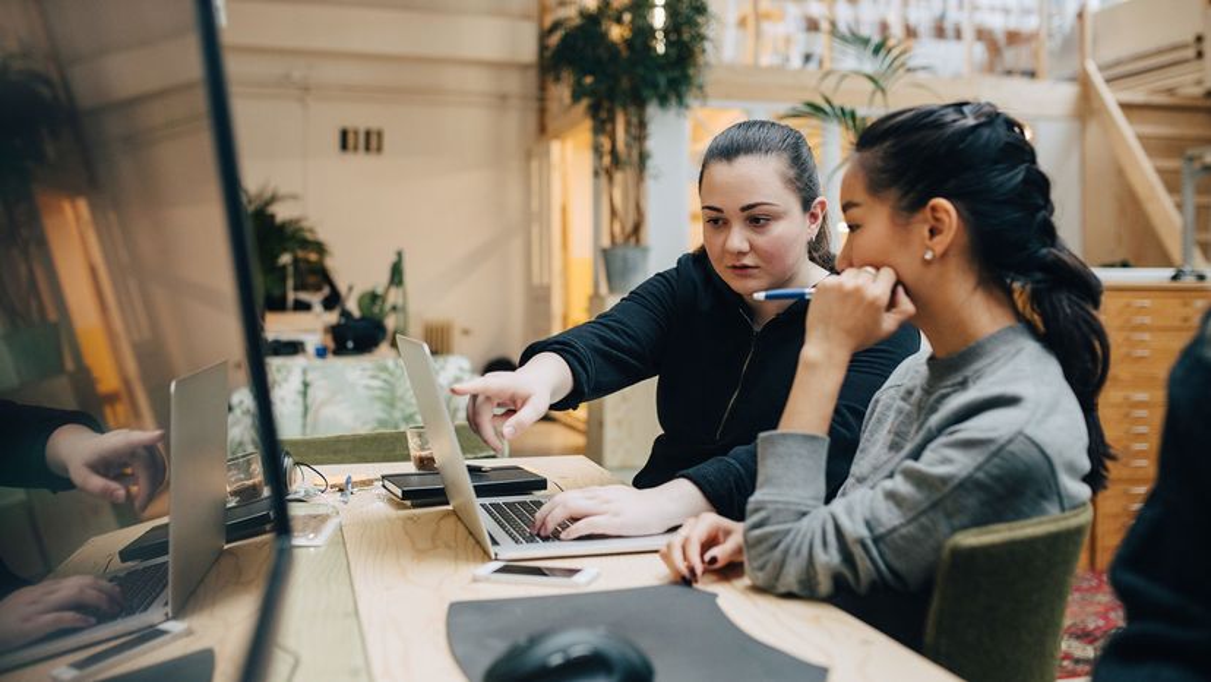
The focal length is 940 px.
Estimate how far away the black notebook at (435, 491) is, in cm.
158.0
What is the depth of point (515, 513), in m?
1.239
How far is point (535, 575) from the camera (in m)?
1.064
